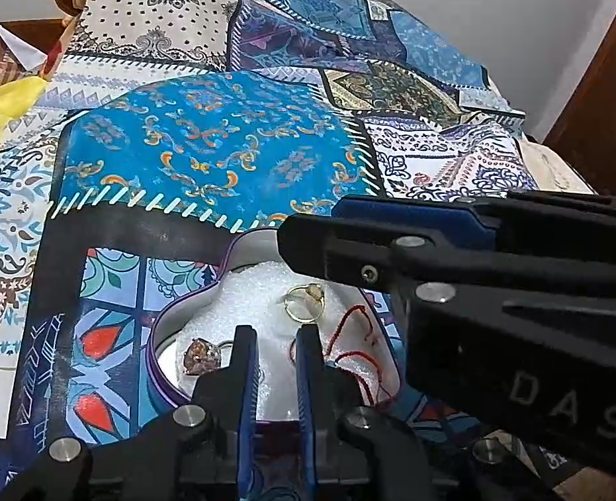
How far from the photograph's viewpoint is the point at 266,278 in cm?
19.1

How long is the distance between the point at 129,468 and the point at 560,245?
0.127 meters

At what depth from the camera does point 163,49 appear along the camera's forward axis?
0.452 metres

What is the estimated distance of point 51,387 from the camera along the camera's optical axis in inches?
5.49

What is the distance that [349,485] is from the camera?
0.219 ft

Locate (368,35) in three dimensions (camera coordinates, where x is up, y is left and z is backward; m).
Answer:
(0.415, -0.122, -0.706)

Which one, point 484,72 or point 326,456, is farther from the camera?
point 484,72

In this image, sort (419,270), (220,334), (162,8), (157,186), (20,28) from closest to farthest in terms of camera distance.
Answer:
(419,270) < (220,334) < (157,186) < (162,8) < (20,28)

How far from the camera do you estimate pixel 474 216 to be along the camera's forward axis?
11.7 centimetres

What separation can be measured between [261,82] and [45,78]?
0.290 m

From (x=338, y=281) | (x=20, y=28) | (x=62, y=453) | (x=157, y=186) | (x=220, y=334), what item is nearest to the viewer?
(x=62, y=453)

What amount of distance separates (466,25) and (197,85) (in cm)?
165.1

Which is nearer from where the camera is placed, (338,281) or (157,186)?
(338,281)

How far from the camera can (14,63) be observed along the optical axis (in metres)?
0.624

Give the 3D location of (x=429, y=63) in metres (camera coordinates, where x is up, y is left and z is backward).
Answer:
(0.351, -0.237, -0.694)

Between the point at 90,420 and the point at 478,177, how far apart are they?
0.301 metres

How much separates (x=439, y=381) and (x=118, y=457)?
61 millimetres

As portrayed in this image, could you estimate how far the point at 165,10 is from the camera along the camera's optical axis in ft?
1.485

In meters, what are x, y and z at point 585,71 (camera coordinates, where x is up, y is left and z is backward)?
(0.948, -1.537, -1.685)

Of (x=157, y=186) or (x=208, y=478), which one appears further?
(x=157, y=186)

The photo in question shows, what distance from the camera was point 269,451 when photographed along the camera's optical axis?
0.480ft

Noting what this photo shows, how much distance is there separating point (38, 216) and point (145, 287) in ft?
0.276

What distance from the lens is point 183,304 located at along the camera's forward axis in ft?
0.507
